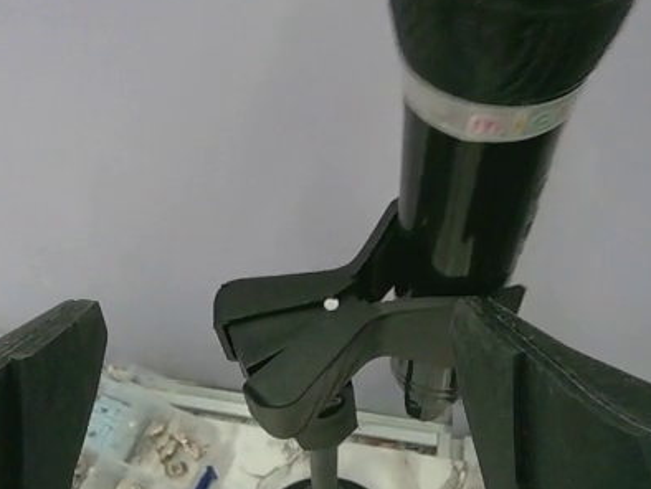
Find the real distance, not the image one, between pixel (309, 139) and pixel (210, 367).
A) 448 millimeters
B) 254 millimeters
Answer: B
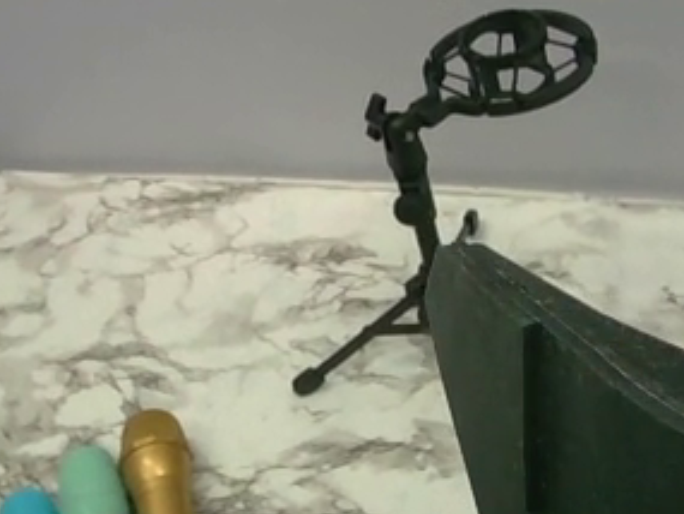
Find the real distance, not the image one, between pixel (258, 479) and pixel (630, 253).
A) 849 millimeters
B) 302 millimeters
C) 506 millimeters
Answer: B
